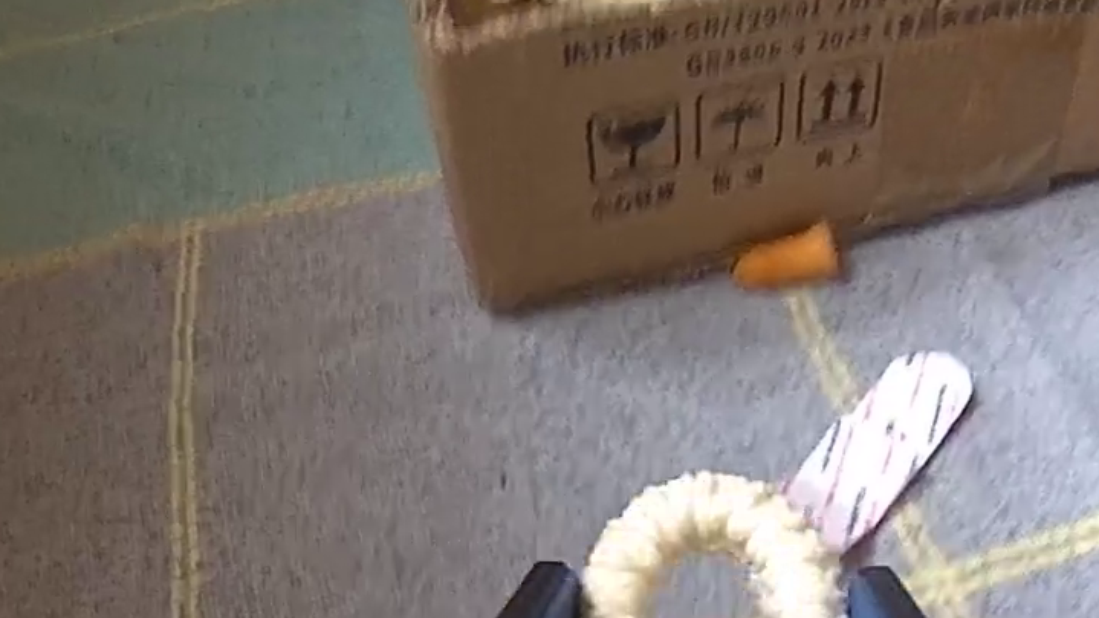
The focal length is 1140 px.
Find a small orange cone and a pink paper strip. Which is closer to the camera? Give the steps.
Small orange cone: at (792, 259), depth ~ 26.9 cm
Pink paper strip: at (884, 450), depth ~ 23.8 cm
Depths: 23.8 < 26.9
Closer to the camera: pink paper strip
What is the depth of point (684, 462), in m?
0.239
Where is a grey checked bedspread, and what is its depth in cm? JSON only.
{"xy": [119, 442], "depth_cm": 23.6}
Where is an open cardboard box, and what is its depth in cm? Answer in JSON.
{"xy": [884, 91], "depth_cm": 25.5}
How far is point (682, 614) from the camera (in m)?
0.213
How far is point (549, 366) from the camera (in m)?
0.256
